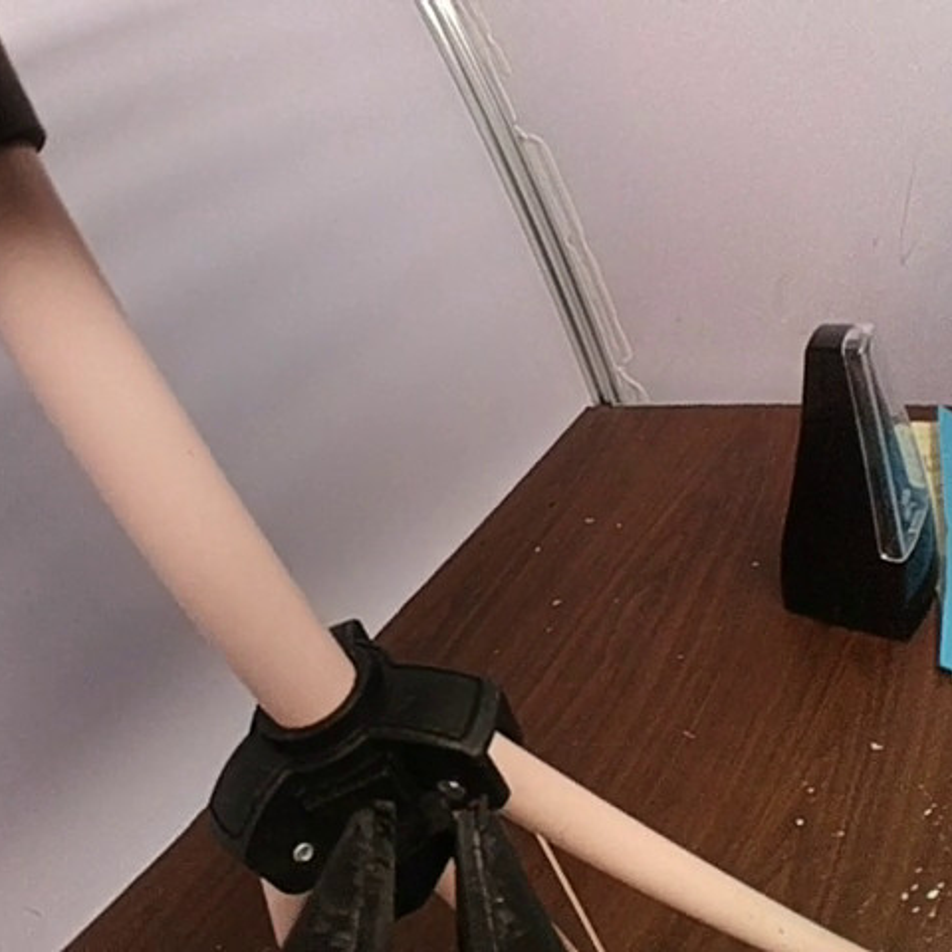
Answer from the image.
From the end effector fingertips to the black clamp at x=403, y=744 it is 1.9 cm.
